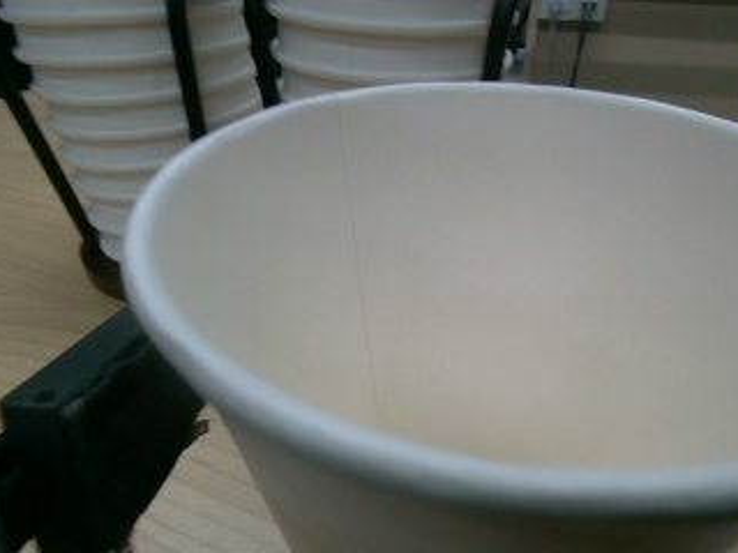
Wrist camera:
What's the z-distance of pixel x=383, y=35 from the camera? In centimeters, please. 14.5 cm
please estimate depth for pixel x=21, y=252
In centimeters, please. 26.9 cm
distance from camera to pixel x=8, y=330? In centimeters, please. 21.5 cm
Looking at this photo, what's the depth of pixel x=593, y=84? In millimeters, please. 1385 mm
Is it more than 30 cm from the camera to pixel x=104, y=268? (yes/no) no
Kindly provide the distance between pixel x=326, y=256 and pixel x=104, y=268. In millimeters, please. 172 mm
